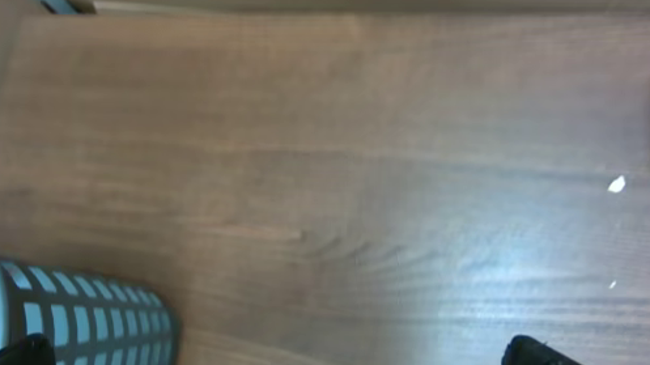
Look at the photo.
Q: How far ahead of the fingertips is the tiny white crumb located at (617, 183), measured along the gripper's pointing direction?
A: 0.281 m.
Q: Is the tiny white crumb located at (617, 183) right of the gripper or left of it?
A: Right.
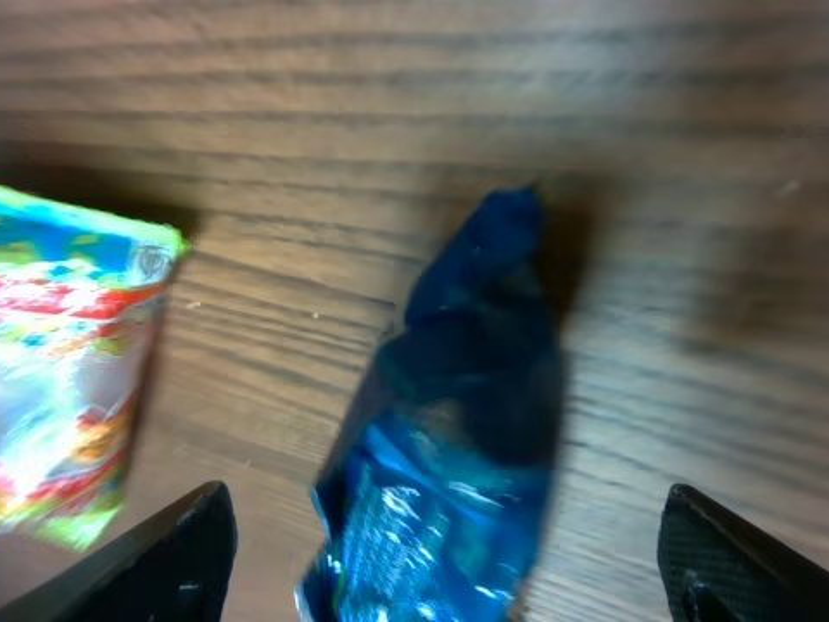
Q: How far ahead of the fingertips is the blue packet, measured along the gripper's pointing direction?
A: 0.022 m.
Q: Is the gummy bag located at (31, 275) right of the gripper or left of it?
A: Left.
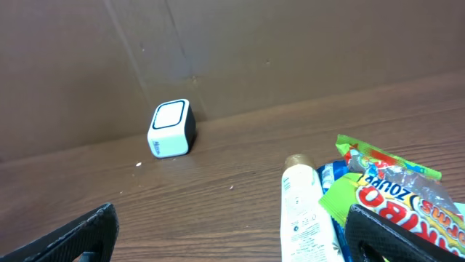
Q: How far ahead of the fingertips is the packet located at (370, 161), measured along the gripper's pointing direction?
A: 0.163 m.
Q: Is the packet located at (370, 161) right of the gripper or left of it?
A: Right.
